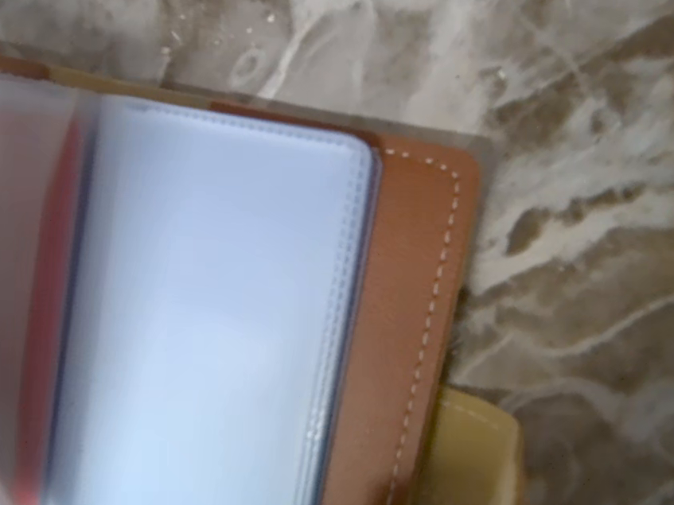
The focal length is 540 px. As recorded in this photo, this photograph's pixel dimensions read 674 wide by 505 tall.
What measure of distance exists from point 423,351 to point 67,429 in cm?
8.2

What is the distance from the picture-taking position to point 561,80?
92 mm

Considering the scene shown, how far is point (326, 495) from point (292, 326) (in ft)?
0.10

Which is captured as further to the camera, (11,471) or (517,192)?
(11,471)

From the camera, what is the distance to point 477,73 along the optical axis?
0.10 meters

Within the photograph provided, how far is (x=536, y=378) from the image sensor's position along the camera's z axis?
0.309ft

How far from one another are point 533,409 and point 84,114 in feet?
0.35

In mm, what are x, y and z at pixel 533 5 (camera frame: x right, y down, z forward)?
(36, -42, 93)

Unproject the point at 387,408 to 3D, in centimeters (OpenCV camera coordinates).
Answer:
(1.0, 2.7, 9.8)

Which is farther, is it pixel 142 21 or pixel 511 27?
pixel 142 21

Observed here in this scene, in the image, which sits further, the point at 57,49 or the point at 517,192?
the point at 57,49

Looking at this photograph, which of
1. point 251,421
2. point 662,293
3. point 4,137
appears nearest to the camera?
point 662,293

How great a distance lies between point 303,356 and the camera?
101 millimetres

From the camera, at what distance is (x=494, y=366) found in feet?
0.32

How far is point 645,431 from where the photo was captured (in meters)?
0.09

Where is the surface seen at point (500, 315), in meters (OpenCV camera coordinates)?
(0.030, 0.011, 0.096)

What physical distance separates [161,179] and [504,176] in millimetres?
68

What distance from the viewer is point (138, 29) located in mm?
126

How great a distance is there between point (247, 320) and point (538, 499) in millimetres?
62

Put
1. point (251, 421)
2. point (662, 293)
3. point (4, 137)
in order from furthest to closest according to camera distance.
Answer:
point (4, 137), point (251, 421), point (662, 293)

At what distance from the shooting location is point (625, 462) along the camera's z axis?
89 millimetres

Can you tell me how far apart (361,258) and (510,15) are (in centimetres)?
4.9

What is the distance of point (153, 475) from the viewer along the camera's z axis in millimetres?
116
